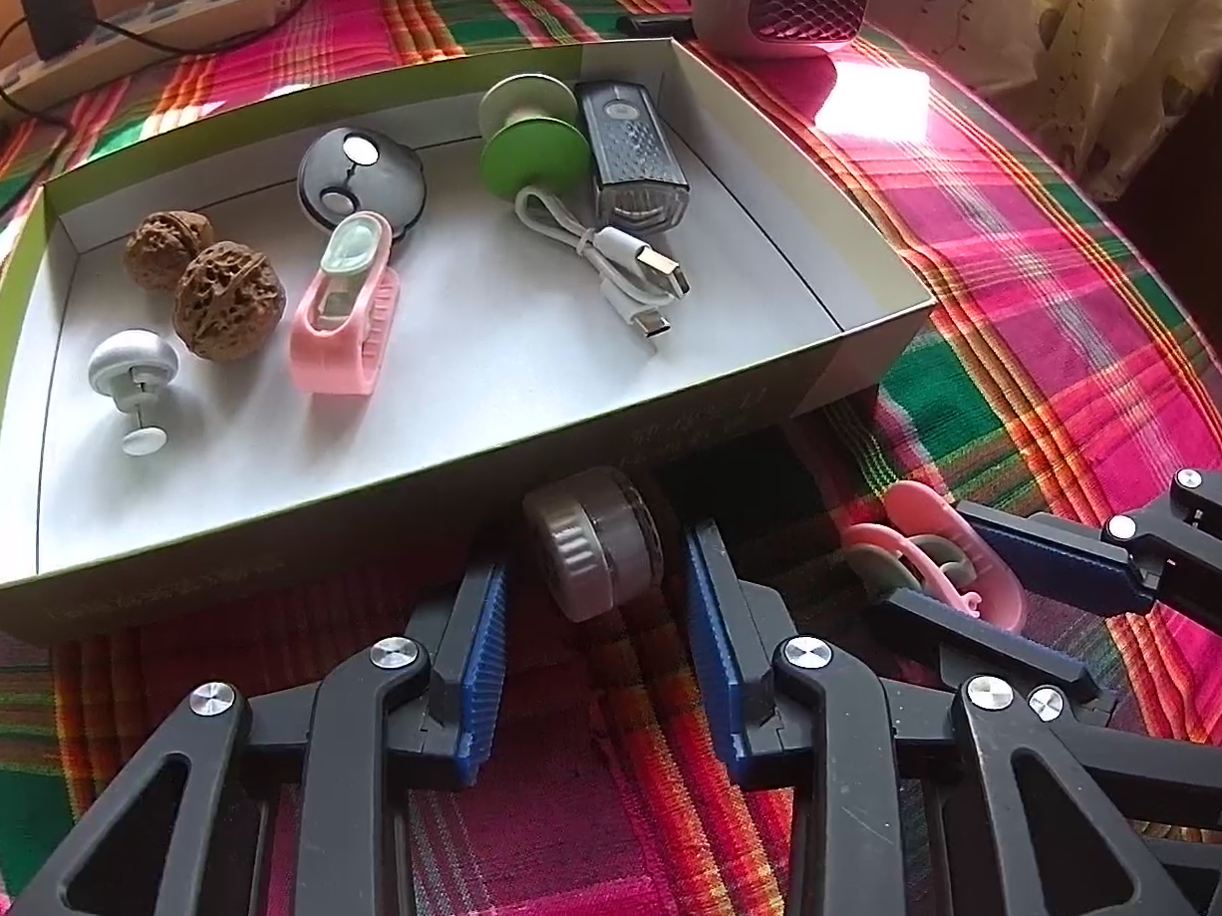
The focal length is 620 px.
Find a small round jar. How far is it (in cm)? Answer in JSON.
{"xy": [593, 550], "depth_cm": 10.3}
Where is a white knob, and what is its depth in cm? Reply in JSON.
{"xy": [135, 376], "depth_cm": 11.9}
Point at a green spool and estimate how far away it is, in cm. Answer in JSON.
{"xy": [533, 137], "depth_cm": 16.9}
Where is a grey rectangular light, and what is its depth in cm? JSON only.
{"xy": [628, 152], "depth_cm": 17.7}
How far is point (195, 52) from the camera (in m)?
0.258
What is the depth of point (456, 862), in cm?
8.8
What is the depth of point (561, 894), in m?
0.086
